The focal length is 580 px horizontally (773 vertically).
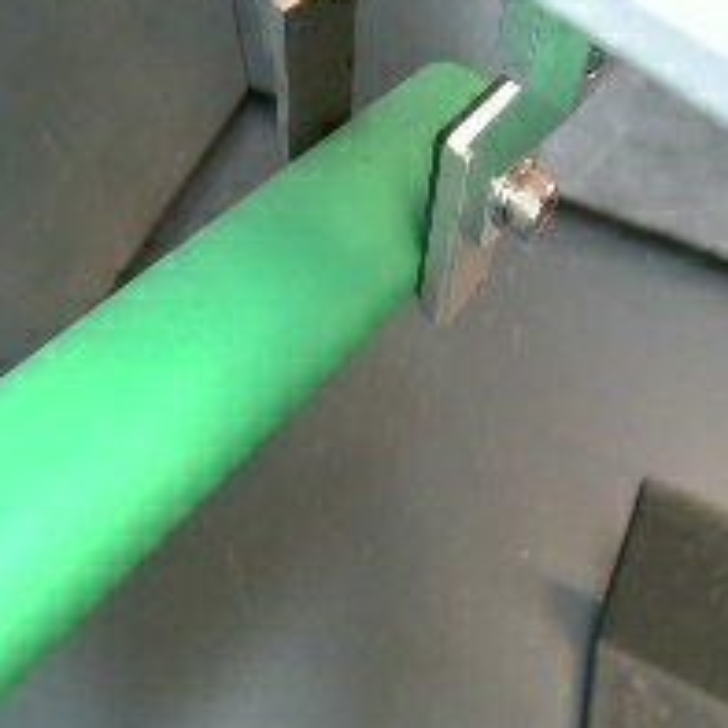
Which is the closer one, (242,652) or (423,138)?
(423,138)

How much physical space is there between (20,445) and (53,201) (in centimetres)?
14.8

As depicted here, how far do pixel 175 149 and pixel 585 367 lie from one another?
0.652 ft

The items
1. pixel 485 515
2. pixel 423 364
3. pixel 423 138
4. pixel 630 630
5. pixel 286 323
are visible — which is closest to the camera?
pixel 286 323

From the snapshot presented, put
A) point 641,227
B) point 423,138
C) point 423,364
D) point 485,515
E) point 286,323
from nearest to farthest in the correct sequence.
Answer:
point 286,323 → point 423,138 → point 485,515 → point 423,364 → point 641,227

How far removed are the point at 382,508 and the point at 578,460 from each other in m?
0.076

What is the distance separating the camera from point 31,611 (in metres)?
0.102

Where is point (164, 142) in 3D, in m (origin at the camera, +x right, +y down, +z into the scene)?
(-0.094, -0.078, 0.264)

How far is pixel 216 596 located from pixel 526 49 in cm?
15.3

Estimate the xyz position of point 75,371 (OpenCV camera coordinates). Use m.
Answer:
(-0.057, 0.001, 0.113)

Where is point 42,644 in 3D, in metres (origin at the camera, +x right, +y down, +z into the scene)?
(-0.060, 0.039, 0.106)

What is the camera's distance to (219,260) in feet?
0.426

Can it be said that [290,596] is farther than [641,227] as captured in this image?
No

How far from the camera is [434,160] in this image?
0.126 metres

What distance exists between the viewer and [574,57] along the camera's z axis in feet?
0.355

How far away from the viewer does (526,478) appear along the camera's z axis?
21.7cm

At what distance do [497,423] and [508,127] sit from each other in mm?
121

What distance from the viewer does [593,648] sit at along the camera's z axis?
187 millimetres

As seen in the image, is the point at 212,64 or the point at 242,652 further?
the point at 212,64

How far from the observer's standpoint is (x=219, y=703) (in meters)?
0.177

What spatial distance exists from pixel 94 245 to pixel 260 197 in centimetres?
12.8

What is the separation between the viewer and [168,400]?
0.116m

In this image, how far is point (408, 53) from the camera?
0.939ft
